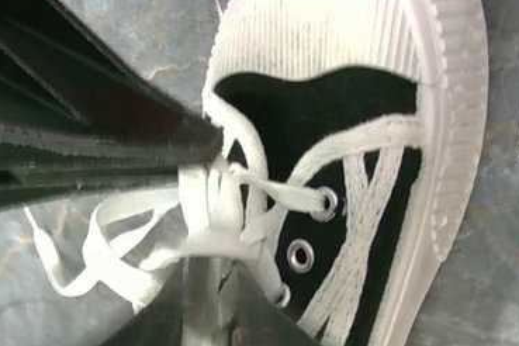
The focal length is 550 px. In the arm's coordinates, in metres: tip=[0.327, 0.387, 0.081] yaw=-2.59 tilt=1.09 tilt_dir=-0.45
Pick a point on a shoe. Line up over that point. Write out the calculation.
Shoe: pixel (345, 90)
Going straight down, the gripper lands at: (212, 268)
Gap right in the image ≈ 0.027 m
Gap up in the image ≈ 0.047 m
Image right, in the arm's axes = (cos(yaw), sin(yaw)) = (cos(-2.59), sin(-2.59)) = (-0.852, -0.524)
Image up, in the arm's axes = (-sin(yaw), cos(yaw)) = (0.524, -0.852)
Move = gap right * image right + gap up * image up = 0.027 * (-0.852, -0.524) + 0.047 * (0.524, -0.852) = (0.002, -0.054) m
Goal = tip + move = (0.327, 0.387) + (0.002, -0.054) = (0.329, 0.333) m
Length of the move = sqrt(0.002^2 + (-0.054)^2) = 0.054 m
Lined up before moving (within 0.02 m)? 0.054 >= 0.02, so no
